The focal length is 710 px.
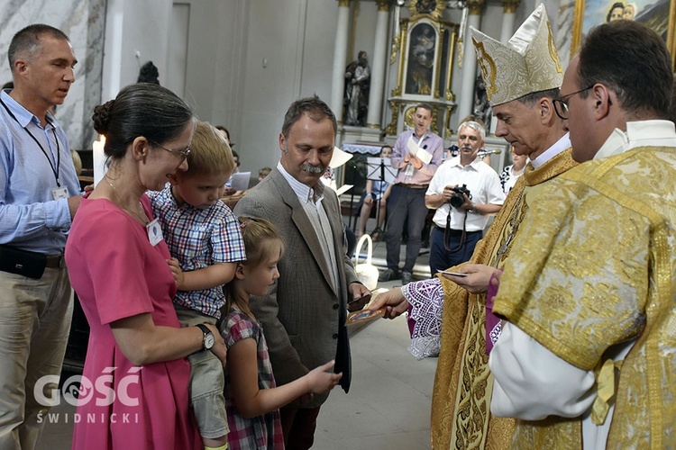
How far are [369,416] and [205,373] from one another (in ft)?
8.72

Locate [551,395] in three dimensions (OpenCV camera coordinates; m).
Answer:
(0.39, 0.32, 1.31)

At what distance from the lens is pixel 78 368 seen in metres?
4.32

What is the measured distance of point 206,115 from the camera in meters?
15.9

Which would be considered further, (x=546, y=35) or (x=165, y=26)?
(x=165, y=26)

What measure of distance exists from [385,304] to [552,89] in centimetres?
98

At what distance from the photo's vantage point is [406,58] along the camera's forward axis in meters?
14.8

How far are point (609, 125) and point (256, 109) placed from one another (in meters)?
15.1

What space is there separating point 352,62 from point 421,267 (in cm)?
745

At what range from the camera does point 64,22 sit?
7.07 m

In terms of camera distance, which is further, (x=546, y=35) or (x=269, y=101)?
(x=269, y=101)

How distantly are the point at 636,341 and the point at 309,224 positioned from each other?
138cm

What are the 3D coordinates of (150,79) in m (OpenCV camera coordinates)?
(-2.41, -1.87, 9.11)

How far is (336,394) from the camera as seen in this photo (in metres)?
4.71

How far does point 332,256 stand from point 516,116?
84 cm

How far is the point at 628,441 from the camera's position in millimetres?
1343

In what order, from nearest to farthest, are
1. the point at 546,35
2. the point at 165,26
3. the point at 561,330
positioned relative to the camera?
the point at 561,330 → the point at 546,35 → the point at 165,26

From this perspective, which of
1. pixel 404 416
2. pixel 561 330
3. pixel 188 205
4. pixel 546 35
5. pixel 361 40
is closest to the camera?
pixel 561 330

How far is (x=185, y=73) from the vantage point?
14.9m

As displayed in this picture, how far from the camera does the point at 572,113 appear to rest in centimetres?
150

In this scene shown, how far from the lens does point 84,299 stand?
174 cm

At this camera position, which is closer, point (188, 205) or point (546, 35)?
point (188, 205)

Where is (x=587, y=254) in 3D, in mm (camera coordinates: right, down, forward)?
(451, 53, 1284)
